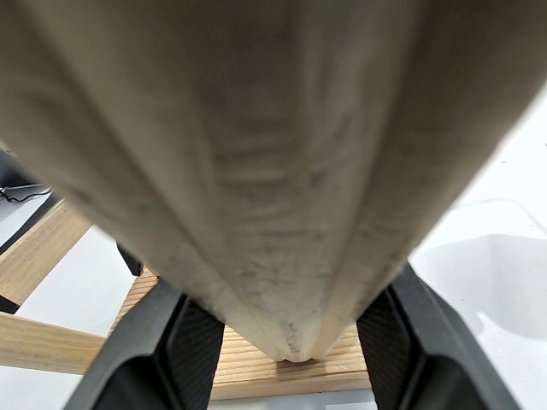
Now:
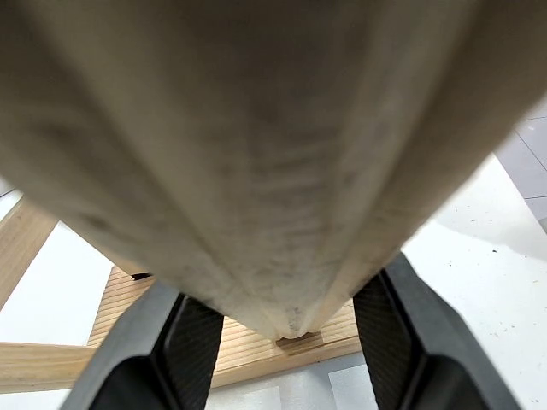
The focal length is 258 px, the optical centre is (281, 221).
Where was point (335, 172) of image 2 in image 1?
moved
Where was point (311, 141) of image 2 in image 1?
moved
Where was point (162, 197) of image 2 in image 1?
moved
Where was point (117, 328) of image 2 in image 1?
on the gripper
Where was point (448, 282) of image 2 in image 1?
out of view
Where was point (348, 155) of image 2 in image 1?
moved
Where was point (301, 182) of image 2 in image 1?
moved
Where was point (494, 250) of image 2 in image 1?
out of view
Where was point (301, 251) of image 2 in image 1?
moved
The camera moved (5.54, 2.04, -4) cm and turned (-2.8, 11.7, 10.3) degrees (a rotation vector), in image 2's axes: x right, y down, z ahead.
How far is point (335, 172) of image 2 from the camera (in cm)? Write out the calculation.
Match in image 1: it moved, so can't triangulate
Depth by eye ≈ 3.8 cm
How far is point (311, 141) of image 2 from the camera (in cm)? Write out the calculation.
Match in image 1: it moved, so can't triangulate
Depth by eye ≈ 3.4 cm
